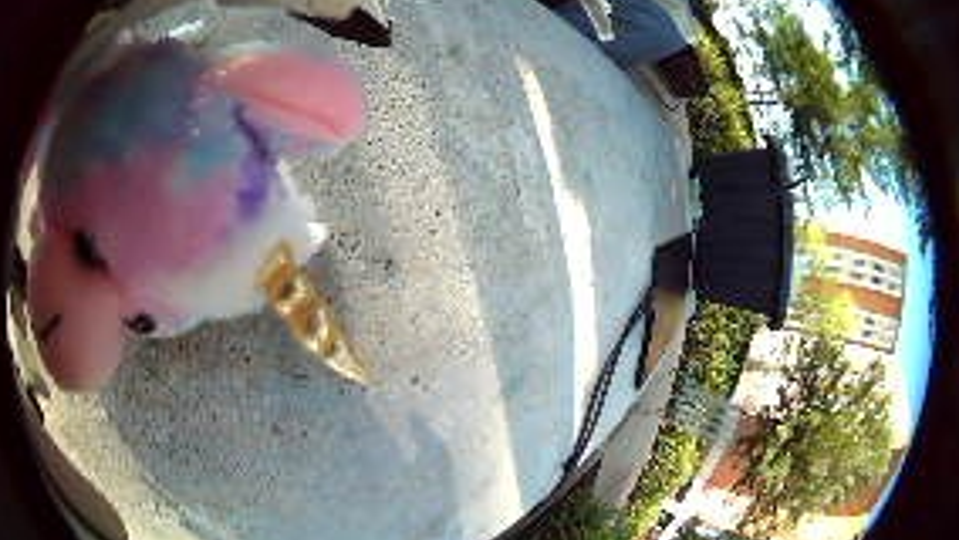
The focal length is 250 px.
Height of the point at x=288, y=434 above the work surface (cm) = 0
